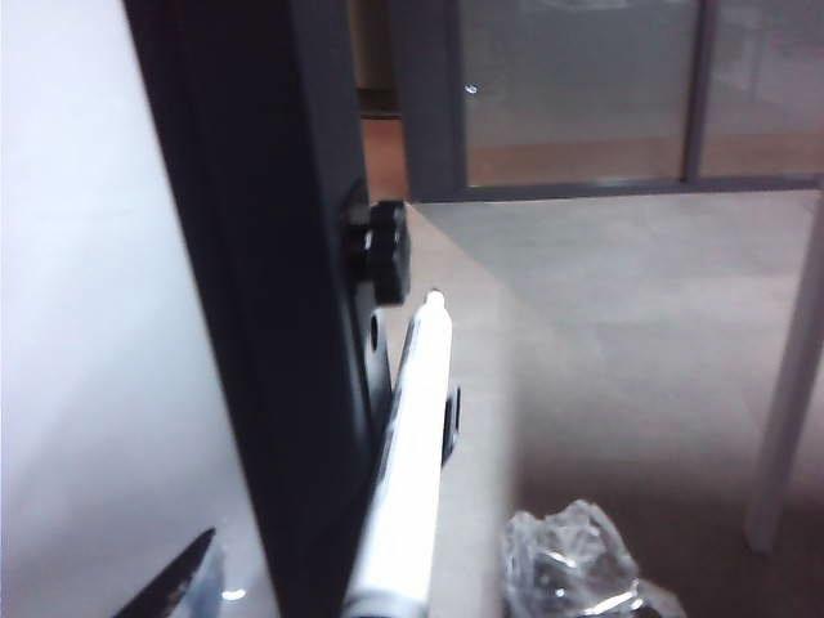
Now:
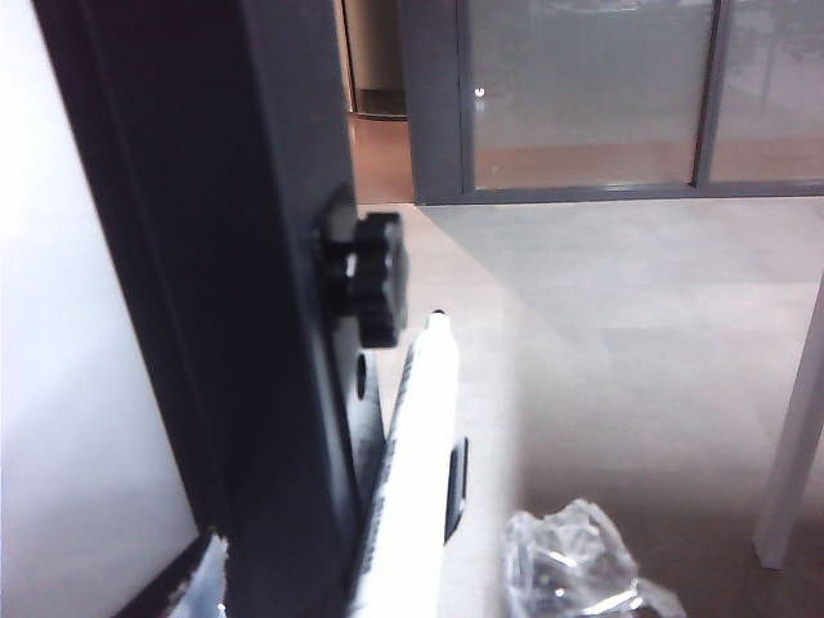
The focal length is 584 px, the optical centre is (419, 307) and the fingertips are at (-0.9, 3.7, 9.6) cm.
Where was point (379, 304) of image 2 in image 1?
[389, 271]
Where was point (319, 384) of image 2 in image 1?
[345, 333]
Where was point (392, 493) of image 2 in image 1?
[398, 429]
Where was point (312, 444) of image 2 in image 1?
[338, 380]
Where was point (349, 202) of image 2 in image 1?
[366, 192]
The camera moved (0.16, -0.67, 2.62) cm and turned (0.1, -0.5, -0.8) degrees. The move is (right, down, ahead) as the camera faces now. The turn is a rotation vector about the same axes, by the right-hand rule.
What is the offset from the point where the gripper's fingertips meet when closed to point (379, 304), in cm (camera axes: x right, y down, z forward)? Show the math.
Same point in image 1: (389, 271)
Lens distortion: small
With the camera's turn undone = (389, 271) rotated by (-0.1, 0.5, 0.8) degrees = (395, 272)
Shift in y = 272 − 304 = -32 px
Pixels from centre = 272 − 307 = -35 px
Depth = (focal length × move down − pixels from centre × move ahead) ÷ shift = (584 × (-0.67) − (-35) × 2.62) ÷ (-32) = (-391.28 − (-91.7)) ÷ (-32) = -299.58 ÷ (-32) = 9.4 cm
Right of the camera = (x − centre x) × depth ÷ focal length = (379 − 419) × 9.4 ÷ 584 = -0.6 cm
Down from the camera = (y − centre y) × depth ÷ focal length = (304 − 307) × 9.4 ÷ 584 = 0.0 cm
From the fingertips = (right, down, depth) − fingertips = (-0.6, 0.0, 9.4) − (-0.9, 3.7, 9.6) = (0.3, -3.7, -0.2) cm
Between the fingers? no
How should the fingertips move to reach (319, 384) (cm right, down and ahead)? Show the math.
Same point in image 1: (345, 333)
Lens distortion: small
With the camera's turn undone = (345, 333) rotated by (-0.1, 0.5, 0.8) degrees = (350, 333)
Shift in y = 333 − 384 = -51 px
Pixels from centre = 333 − 307 = 26 px
Depth = (focal length × move down − pixels from centre × move ahead) ÷ shift = (584 × (-0.67) − 26 × 2.62) ÷ (-51) = (-391.28 − 68.12) ÷ (-51) = -459.4 ÷ (-51) = 9.0 cm
Right of the camera = (x − centre x) × depth ÷ focal length = (319 − 419) × 9.0 ÷ 584 = -1.5 cm
Down from the camera = (y − centre y) × depth ÷ focal length = (384 − 307) × 9.0 ÷ 584 = 1.2 cm
From the fingertips = (right, down, depth) − fingertips = (-1.5, 1.2, 9.0) − (-0.9, 3.7, 9.6) = (-0.6, -2.5, -0.6) cm
Between the fingers? no
